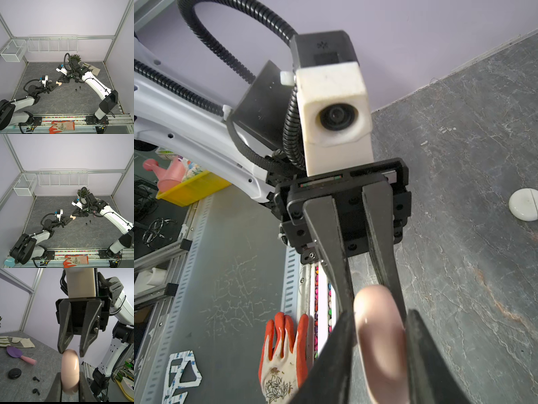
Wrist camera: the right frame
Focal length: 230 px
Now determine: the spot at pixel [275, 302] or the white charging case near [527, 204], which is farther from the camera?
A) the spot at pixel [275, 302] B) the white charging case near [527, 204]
A
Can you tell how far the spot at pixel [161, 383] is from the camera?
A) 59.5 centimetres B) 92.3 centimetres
A
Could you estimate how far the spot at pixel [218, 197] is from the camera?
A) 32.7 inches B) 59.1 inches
A
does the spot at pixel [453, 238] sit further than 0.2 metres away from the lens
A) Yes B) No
A
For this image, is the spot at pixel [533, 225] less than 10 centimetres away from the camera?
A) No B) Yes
A
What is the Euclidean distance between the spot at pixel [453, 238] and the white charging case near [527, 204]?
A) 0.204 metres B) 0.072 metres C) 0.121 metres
C
